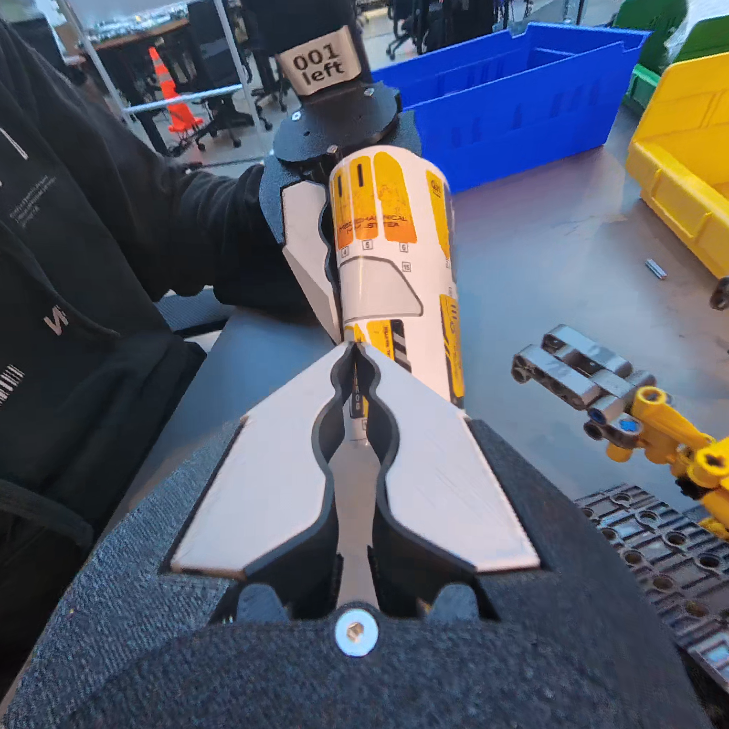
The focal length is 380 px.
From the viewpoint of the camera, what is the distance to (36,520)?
0.620 feet

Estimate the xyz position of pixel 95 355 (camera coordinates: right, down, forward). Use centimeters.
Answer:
(-18.8, -0.5, 26.6)

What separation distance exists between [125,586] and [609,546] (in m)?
0.08

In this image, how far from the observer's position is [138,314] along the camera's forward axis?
0.31m

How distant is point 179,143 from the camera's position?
346.5 cm

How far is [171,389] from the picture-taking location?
30.3 cm

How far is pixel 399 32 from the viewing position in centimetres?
351.6

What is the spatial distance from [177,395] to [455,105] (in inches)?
15.38

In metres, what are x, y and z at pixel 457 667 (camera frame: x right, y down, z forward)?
(0.011, 0.038, 0.046)

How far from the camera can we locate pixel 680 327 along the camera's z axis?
26.8 centimetres

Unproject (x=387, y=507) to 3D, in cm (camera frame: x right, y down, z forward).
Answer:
(0.4, 2.8, 7.2)

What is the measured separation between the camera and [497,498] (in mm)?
74

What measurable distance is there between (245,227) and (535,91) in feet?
1.09

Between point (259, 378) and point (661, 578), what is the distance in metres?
0.27

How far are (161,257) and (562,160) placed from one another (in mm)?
474

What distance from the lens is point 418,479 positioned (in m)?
0.08

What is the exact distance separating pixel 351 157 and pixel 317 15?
0.223 ft

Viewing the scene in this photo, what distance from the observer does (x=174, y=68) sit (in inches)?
129.31
